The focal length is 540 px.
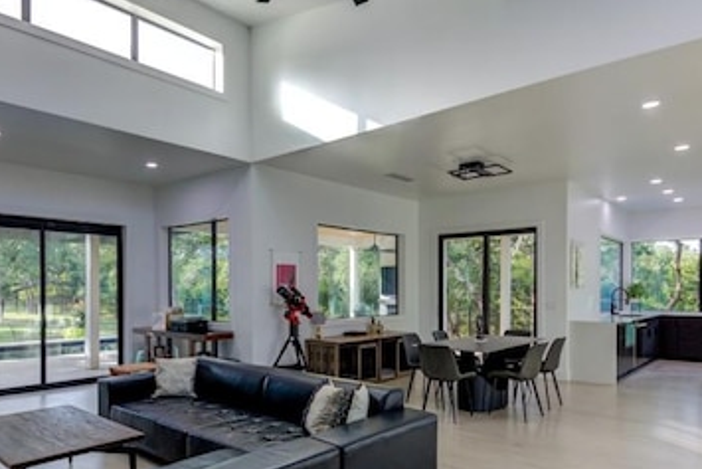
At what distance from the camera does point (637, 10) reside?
4252mm

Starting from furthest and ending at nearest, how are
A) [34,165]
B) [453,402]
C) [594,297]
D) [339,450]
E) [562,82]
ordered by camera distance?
[594,297] > [34,165] > [453,402] > [562,82] > [339,450]

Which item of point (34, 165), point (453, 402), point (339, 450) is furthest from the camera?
point (34, 165)

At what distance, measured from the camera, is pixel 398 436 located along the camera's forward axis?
10.2 feet

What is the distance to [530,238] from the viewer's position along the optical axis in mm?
8914

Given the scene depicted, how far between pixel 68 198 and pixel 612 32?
6.84 m

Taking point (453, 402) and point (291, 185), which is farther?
point (291, 185)

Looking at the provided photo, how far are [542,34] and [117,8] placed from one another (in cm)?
447

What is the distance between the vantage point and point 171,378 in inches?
182

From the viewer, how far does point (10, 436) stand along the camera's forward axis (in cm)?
320

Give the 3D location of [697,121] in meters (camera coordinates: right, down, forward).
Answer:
(3.40, -1.07, 5.79)

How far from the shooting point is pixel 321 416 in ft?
11.1

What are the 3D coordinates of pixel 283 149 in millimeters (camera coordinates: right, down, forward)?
(-868, -1021, 6806)

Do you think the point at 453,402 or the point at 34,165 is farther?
the point at 34,165

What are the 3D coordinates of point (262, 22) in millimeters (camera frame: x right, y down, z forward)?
(-1181, -2668, 7184)

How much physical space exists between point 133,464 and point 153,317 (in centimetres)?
539

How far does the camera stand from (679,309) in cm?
1129

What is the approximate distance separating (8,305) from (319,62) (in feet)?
16.8

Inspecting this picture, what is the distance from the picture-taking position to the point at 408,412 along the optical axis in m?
3.45

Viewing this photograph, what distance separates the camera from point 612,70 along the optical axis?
4.46m

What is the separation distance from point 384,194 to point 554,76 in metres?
4.97

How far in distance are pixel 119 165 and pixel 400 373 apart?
5307 mm

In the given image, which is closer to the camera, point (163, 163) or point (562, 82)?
point (562, 82)
